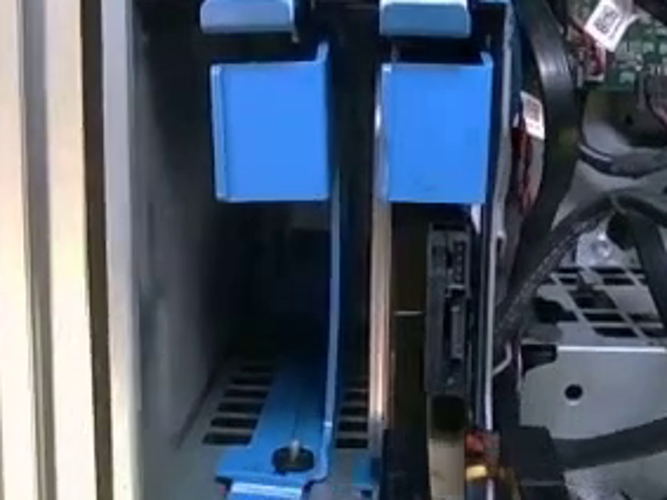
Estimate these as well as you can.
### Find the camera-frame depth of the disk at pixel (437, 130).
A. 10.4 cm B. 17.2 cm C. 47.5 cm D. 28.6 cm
B

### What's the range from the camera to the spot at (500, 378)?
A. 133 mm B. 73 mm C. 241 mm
C

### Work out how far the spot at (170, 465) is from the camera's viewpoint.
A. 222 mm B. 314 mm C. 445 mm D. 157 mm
A

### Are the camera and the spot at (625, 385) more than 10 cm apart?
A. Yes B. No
A

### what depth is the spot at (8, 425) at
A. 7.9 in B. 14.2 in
B

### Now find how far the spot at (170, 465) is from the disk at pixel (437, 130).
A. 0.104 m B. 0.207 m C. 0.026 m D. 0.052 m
A

